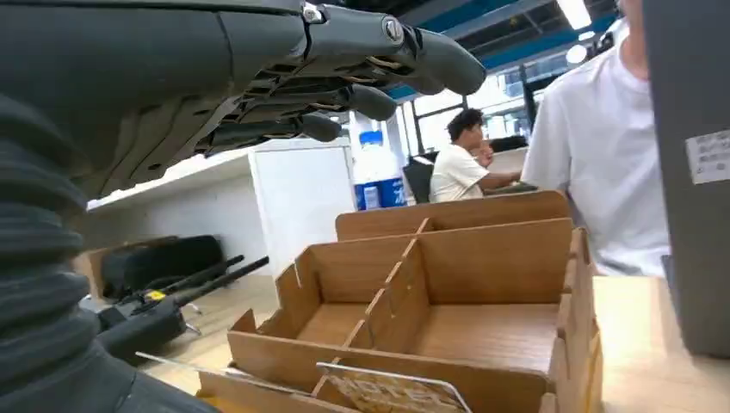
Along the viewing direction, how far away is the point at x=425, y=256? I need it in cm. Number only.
26
